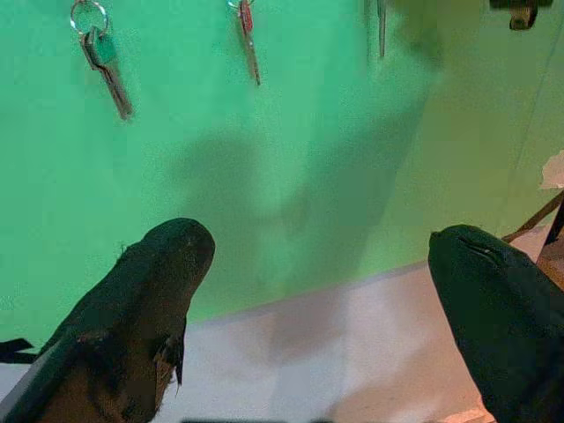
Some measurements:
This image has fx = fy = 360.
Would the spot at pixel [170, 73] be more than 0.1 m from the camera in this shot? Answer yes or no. yes
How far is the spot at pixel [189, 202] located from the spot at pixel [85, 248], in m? roughly 0.091 m
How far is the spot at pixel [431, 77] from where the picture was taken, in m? roughly 0.274 m
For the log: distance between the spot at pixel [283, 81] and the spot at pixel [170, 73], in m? roughly 0.075 m
